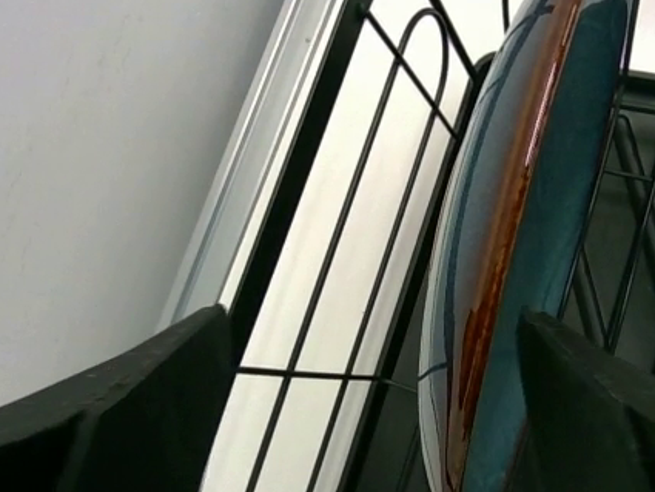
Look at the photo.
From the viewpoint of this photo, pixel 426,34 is 0.272 meters away.
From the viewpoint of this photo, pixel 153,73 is 0.418 meters away.
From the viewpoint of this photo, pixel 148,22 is 0.405 meters away.
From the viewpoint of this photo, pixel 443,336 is 0.122 meters away.
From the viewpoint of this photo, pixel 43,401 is 0.095 meters away.
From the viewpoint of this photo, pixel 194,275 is 0.462 meters away.
